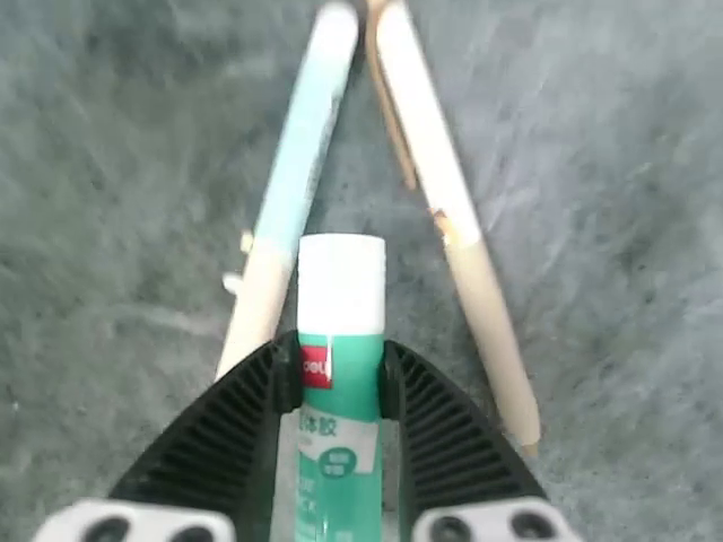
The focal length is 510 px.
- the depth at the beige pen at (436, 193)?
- Approx. 13.7 cm.
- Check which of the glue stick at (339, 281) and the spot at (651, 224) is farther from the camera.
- The spot at (651, 224).
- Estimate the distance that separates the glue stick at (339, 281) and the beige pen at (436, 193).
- Approx. 4.0 cm.
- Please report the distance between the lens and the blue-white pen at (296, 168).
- Approx. 13.3 cm.
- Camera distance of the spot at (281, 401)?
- Approx. 11.1 cm.
